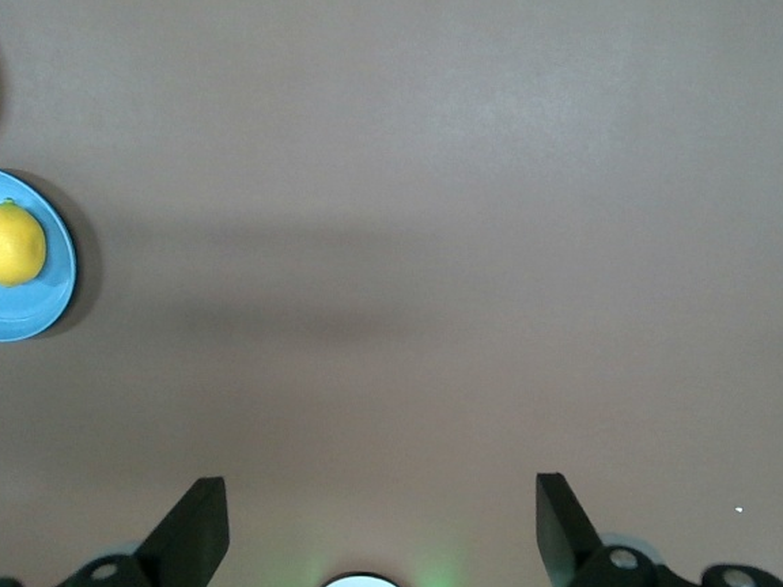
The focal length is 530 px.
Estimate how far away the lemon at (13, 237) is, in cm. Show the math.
Actual size ≈ 8.8 cm
Opposite edges: (13, 203), (13, 286)
Apparent size = 286 - 203 = 83 px
Depth = focal length × actual size / apparent size = 530 × 8.8 / 83 = 56.2 cm
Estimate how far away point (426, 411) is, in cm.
64.0
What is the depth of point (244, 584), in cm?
71.1
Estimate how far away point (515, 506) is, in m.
0.673
